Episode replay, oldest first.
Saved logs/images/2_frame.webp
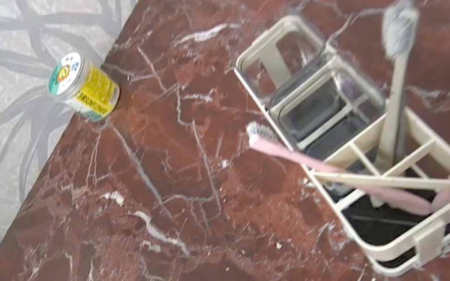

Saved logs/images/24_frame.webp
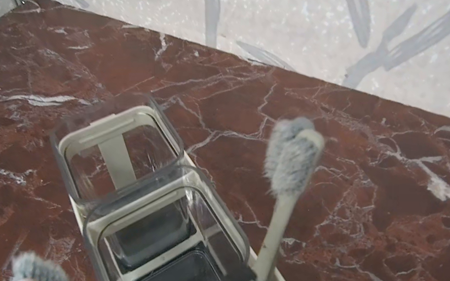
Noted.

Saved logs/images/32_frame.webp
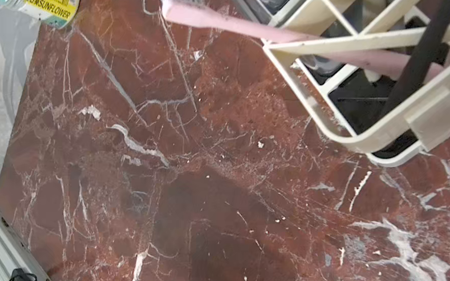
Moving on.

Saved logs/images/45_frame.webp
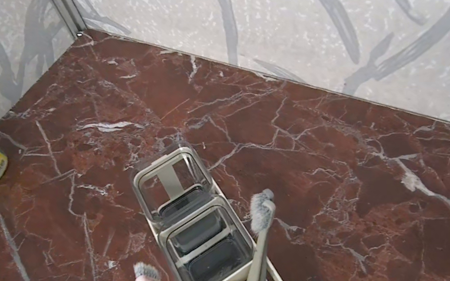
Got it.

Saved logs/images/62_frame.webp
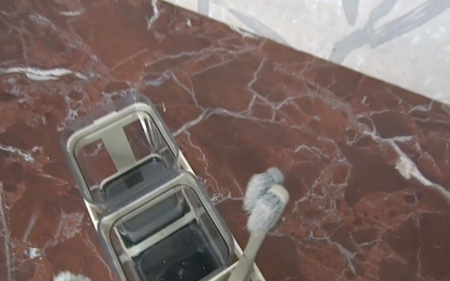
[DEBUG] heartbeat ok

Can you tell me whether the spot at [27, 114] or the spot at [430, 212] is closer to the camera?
The spot at [430, 212], I think.

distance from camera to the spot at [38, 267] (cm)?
That's 31.8 centimeters.

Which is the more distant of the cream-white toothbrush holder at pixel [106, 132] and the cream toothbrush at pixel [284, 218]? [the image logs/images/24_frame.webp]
The cream-white toothbrush holder is further.

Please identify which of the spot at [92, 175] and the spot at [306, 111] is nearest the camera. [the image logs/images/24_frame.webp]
The spot at [92, 175] is closer.

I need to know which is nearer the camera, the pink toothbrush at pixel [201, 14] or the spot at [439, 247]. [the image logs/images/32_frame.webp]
The pink toothbrush at pixel [201, 14] is closer.

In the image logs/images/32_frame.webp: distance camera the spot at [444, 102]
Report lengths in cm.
It's roughly 16.3 centimeters from the lens.

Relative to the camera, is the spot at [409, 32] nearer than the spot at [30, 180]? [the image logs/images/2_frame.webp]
yes

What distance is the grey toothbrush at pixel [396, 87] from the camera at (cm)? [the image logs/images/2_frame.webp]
Approximately 22.2 centimeters.

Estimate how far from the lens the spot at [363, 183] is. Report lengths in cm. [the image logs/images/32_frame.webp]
Depth: 26.1 centimeters.

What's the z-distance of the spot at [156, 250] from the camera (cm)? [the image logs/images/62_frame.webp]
The spot at [156, 250] sits about 31.3 centimeters away.

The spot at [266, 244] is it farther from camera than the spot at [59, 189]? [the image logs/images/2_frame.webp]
no

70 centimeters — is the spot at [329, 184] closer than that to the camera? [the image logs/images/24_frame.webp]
yes

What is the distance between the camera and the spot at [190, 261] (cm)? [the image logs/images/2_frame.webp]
Close to 40.8 centimeters.

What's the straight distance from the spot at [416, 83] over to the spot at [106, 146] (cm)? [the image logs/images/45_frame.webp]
Estimated: 46.5 centimeters.

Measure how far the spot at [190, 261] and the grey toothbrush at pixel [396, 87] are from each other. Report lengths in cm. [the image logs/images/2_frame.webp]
Somewhere around 29.2 centimeters.

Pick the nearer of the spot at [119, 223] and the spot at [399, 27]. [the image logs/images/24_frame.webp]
The spot at [119, 223] is nearer.

